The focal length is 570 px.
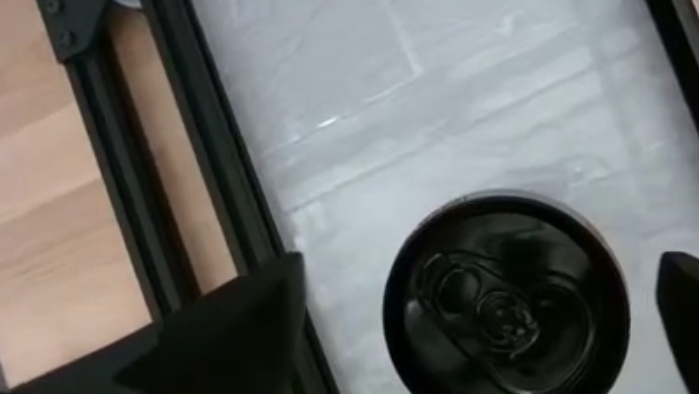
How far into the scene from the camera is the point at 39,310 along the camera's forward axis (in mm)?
354

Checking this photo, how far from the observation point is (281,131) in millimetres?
308

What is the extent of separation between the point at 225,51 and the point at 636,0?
8.39 inches

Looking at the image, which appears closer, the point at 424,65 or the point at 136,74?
the point at 424,65

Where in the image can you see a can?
(506,315)

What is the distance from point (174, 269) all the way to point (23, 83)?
147 mm

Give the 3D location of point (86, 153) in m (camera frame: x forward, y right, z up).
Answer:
(0.338, -0.145, 0.025)

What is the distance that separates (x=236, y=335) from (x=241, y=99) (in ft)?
0.818

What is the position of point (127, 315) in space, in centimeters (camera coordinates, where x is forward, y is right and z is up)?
(33.1, -12.0, -6.5)

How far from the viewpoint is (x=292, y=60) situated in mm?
305

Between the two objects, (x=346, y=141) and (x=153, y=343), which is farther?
(x=346, y=141)

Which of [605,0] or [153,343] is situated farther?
[605,0]

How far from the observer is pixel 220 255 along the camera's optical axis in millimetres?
315

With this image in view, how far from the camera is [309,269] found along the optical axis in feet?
0.997

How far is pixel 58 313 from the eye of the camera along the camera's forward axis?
0.349m

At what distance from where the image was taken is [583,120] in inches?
10.18

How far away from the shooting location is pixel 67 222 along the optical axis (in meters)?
0.345

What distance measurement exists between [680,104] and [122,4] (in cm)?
29.4
